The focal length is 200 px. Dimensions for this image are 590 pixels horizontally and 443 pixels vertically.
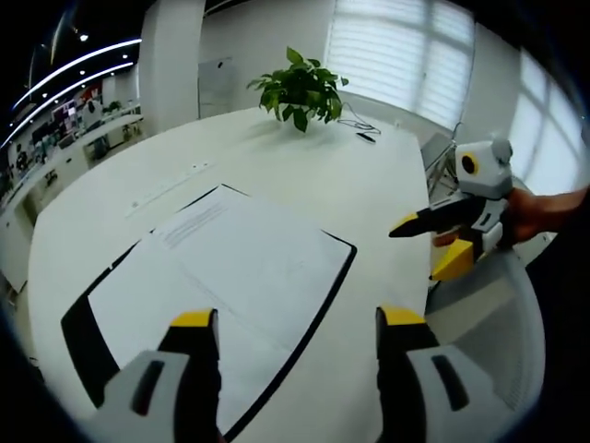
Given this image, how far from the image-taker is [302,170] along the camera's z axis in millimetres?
510

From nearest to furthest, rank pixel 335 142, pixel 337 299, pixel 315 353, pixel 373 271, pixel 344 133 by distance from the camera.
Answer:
pixel 315 353
pixel 337 299
pixel 373 271
pixel 335 142
pixel 344 133

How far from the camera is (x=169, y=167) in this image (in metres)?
0.471

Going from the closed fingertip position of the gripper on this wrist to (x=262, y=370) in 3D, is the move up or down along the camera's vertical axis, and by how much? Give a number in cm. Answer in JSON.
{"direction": "down", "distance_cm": 9.9}

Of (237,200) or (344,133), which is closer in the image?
(237,200)

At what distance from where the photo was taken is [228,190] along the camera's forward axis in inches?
15.35

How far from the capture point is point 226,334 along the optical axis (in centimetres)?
18.4

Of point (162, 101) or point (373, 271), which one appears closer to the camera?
point (373, 271)

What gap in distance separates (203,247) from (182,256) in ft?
0.117

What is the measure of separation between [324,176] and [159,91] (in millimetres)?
2642

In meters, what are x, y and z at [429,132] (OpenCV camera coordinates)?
(1.530, -1.032, 1.698)

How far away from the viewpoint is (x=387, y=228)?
14.49 inches

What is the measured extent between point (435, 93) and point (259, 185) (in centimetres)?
231.7

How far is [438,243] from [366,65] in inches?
92.97

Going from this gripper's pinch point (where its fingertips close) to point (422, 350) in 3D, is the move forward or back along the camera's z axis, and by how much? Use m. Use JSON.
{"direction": "back", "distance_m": 0.060}

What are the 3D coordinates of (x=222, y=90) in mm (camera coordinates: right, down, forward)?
(-1222, -2139, 2492)

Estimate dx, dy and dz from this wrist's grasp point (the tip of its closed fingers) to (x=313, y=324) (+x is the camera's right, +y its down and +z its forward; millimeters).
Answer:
(17, 68, 100)

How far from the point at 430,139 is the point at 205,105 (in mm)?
3494

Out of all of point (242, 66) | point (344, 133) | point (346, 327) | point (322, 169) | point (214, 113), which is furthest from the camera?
point (214, 113)

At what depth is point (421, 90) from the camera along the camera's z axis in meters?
1.465

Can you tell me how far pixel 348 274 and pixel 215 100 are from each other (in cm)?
353.0

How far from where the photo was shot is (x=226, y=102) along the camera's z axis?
2.618 m

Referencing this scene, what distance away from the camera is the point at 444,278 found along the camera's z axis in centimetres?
12.8

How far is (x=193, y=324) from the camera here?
7.5cm

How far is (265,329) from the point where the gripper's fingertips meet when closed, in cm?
11.1

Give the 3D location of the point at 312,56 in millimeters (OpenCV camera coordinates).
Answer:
(185, -2050, 1772)

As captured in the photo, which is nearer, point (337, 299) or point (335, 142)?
point (337, 299)
